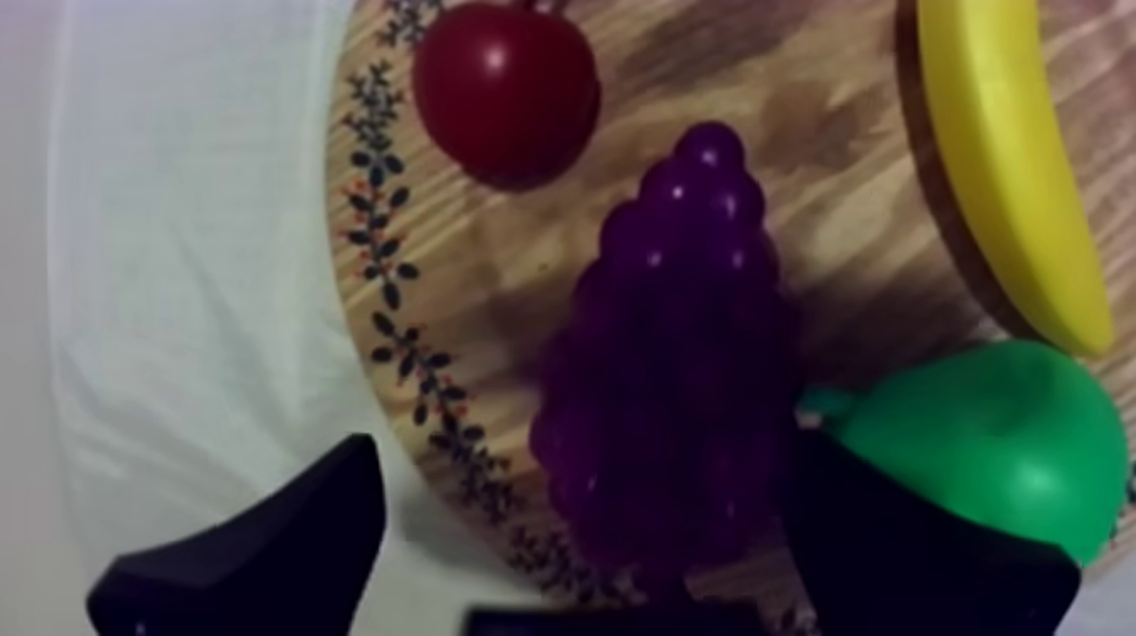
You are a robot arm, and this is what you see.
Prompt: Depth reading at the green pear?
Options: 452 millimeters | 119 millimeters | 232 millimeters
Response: 119 millimeters

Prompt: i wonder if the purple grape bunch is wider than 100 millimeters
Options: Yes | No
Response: No

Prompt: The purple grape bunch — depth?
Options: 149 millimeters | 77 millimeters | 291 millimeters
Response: 149 millimeters

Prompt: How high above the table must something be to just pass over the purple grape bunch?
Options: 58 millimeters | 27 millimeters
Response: 58 millimeters

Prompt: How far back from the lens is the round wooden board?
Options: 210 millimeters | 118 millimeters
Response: 210 millimeters

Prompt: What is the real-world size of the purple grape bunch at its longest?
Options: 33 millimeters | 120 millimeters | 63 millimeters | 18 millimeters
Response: 120 millimeters

